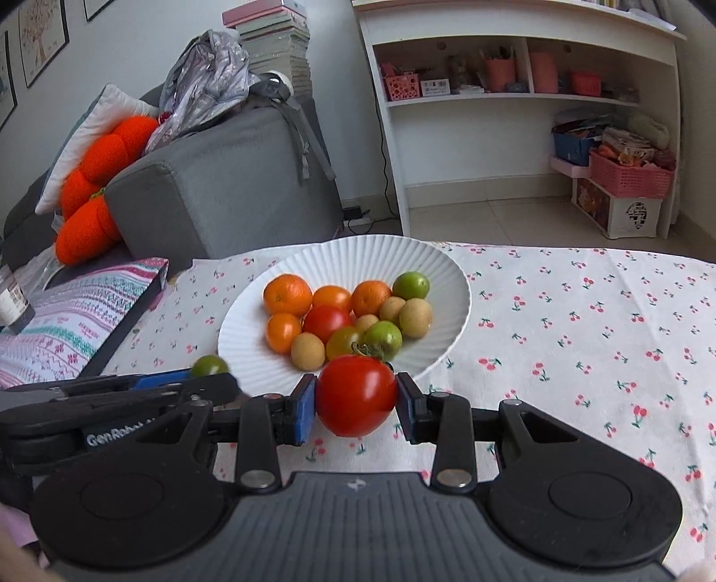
Q: hey which is further back, the spot at pixel (x=615, y=354) or the spot at pixel (x=307, y=132)
A: The spot at pixel (x=307, y=132)
Q: The spot at pixel (x=307, y=132) to the spot at pixel (x=495, y=435), how far in cm?
A: 82.6 cm
Q: I'm wondering how far the spot at pixel (x=235, y=335) is from the spot at pixel (x=590, y=411). (in cm)
A: 28.4 cm
Q: What's the z-distance of the spot at pixel (x=495, y=435) from the camera in cm?
A: 8.6 cm
Q: What's the camera's distance to the spot at pixel (x=428, y=204) in cm?
A: 126.5 cm
Q: The spot at pixel (x=162, y=378) to the spot at pixel (x=428, y=204), how far in cm?
A: 124.5 cm
Q: Distance of the spot at pixel (x=235, y=335) from the lens in cm?
A: 27.1 cm
Q: So how far away from us is the spot at pixel (x=590, y=411) in this picture in cm?
A: 17.8 cm
